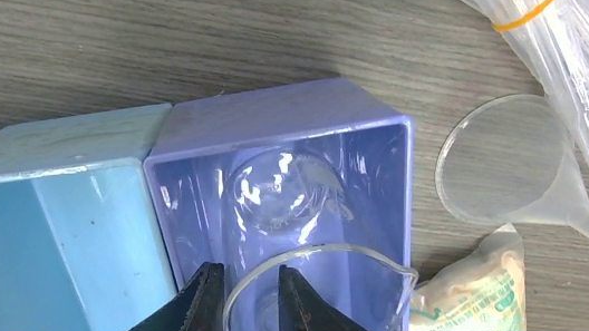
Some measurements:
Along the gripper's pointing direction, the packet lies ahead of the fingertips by 0.9 inches.
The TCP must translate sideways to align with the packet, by 4.2 inches right.
